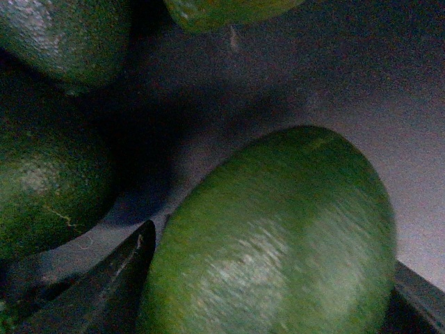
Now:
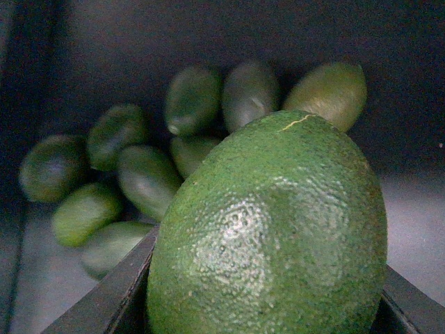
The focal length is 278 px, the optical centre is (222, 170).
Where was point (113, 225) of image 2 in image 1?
out of view
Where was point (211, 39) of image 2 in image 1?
out of view
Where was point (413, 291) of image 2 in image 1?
on the gripper
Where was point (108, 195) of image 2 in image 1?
out of view
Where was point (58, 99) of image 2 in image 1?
out of view
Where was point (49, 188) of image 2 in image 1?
out of view
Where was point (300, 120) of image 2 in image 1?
moved
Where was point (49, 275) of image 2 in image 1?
out of view
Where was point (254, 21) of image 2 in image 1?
out of view
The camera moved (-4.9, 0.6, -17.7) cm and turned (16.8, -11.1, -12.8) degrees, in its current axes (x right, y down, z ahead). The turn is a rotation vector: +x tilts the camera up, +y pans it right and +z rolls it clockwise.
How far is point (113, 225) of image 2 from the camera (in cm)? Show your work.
Same point in image 1: out of view, so can't triangulate
Estimated depth ≈ 28.2 cm
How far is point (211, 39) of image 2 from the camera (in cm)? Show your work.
Same point in image 1: out of view, so can't triangulate
Estimated depth ≈ 34.0 cm
